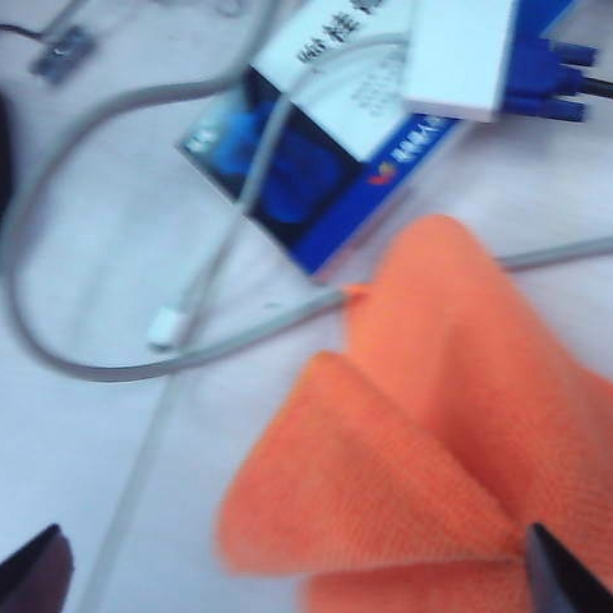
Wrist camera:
Moving the white adapter at <456, 59> over to the blue-and-white booklet at <317, 155> requires a horizontal shift in the frame to the left.
For the white adapter at <456, 59> versus the blue-and-white booklet at <317, 155> in the camera frame, the vertical direction is up.
